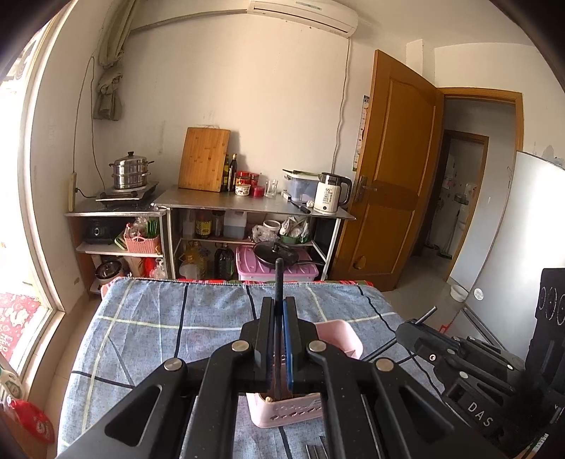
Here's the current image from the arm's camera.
Out of the surface at <268, 216> and the surface at <298, 129>, which is closer in? Tell me briefly.
Answer:
The surface at <298, 129>.
Which is the far one, the surface at <387, 360> or the surface at <349, 257>? Tell me briefly.
Answer:
Probably the surface at <349, 257>.
Along the viewing direction, how far away is the surface at <269, 232>? Answer in a sentence.
Answer:
I'd estimate 1.56 m.
Less than 2 m from the camera: is that where the surface at <149, 146> is? Return a boolean.
Answer:
true
